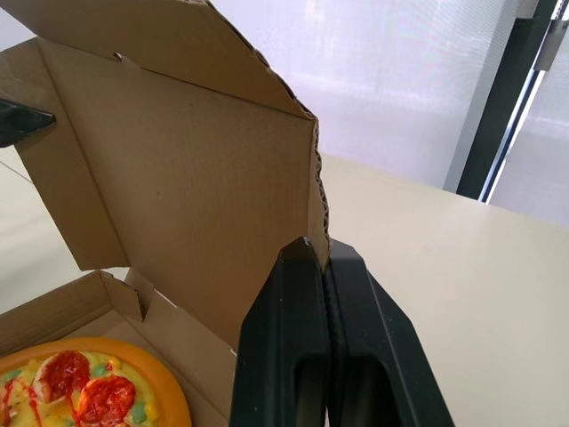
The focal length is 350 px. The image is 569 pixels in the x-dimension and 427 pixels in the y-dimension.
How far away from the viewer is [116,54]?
14.3 centimetres

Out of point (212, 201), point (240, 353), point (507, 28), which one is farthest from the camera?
point (507, 28)

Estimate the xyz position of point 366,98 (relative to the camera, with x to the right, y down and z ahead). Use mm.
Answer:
(164, -237, 697)

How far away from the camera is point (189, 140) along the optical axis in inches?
5.62

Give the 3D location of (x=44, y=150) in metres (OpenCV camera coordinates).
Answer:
(-0.154, -0.042, 0.222)

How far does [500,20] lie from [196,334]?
619 mm

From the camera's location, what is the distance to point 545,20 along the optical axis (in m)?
0.515

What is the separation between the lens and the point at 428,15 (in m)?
0.586

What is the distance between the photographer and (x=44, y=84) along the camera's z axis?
0.202 m

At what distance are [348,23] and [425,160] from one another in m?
0.303

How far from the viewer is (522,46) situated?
54.2 centimetres

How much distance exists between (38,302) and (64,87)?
0.156m

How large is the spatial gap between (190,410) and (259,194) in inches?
7.00

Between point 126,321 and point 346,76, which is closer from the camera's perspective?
point 126,321

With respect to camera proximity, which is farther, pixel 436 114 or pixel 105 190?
pixel 436 114

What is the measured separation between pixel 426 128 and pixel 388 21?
0.205m

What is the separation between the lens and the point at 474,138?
62.8 centimetres

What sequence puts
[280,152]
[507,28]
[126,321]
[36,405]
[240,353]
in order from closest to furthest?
[240,353] → [280,152] → [36,405] → [126,321] → [507,28]

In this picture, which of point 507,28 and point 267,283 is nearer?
point 267,283

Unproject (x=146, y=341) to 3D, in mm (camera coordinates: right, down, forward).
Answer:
(-106, 95, 266)

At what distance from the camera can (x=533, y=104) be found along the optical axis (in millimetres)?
570

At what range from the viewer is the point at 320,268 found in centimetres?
7.5

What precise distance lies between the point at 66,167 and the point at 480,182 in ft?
2.191
